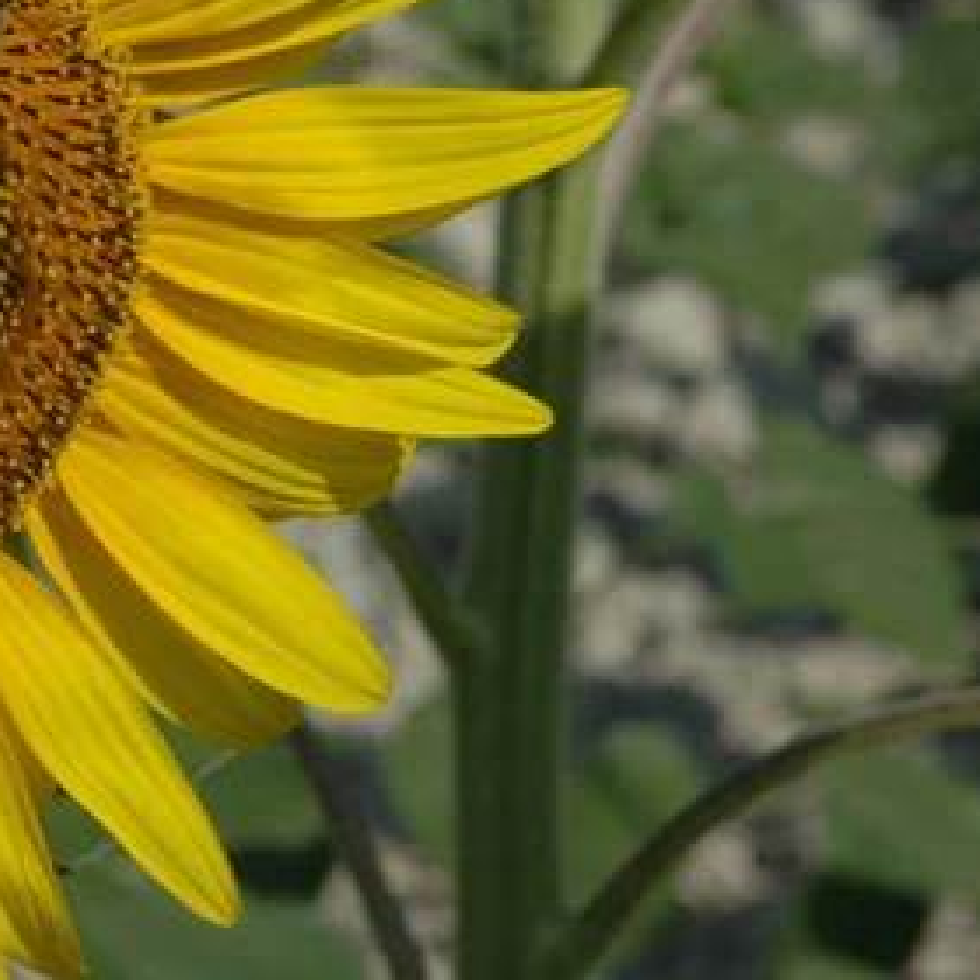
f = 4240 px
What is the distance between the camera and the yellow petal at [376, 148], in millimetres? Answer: 545 mm or so.
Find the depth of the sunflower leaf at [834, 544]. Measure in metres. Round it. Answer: About 0.89 m.
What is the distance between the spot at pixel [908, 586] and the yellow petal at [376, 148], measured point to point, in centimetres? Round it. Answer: 36 cm
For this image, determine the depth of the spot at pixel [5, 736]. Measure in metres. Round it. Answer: Maybe 0.56 m.
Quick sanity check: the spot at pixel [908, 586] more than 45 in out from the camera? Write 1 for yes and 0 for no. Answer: 0
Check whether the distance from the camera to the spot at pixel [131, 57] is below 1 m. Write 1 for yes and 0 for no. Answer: 1
